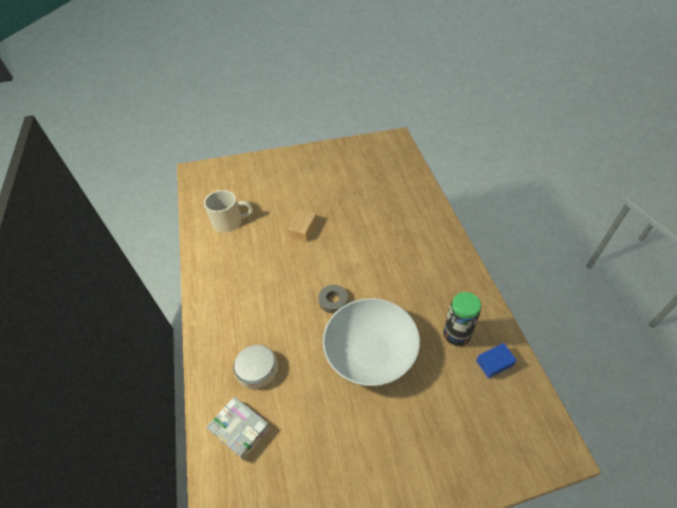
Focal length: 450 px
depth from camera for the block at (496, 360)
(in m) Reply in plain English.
About 0.902 meters.

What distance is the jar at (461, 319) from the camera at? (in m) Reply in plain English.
It's about 0.871 meters away.

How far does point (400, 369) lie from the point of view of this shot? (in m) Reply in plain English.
Approximately 0.903 meters.

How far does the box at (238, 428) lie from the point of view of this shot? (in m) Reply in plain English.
About 0.846 meters.

